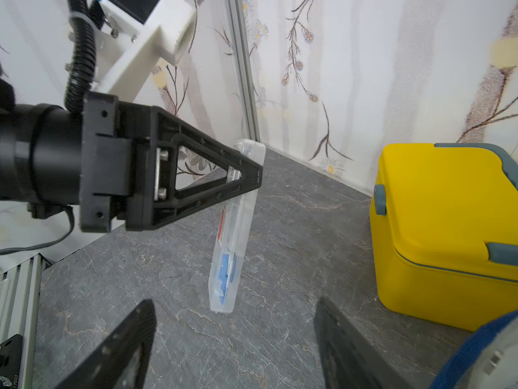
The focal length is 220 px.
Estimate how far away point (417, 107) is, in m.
0.398
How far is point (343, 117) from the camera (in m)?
0.520
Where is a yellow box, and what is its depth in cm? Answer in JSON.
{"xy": [453, 220], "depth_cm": 25.8}
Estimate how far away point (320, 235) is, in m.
0.466
